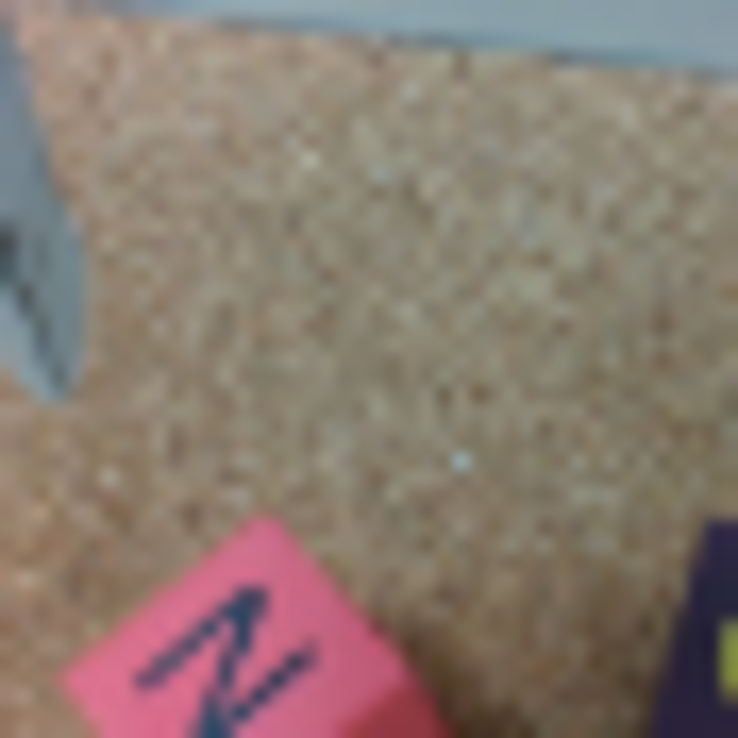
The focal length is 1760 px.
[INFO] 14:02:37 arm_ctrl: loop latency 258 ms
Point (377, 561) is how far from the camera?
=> Approximately 27.4 centimeters.
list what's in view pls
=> A pink block with a dark letter on it, part of a dark purple object with a yellow patch, a grey tapered piece that looks like a gripper finger, and a grey strip along the top, all over a speckled tan surface.
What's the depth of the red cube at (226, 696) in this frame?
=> I'd say 23.0 centimeters.
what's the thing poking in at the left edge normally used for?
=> Probably gripping and holding objects
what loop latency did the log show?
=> The log shows a loop latency of 258 ms.
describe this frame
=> A blurry close view of a speckled tan, cork-like surface, with a pink lettered block at the bottom left, a dark purple object cut off at the bottom right, and grey parts at the left and top edges.
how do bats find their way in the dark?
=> Most bats use echolocation, making calls and listening for the echoes.
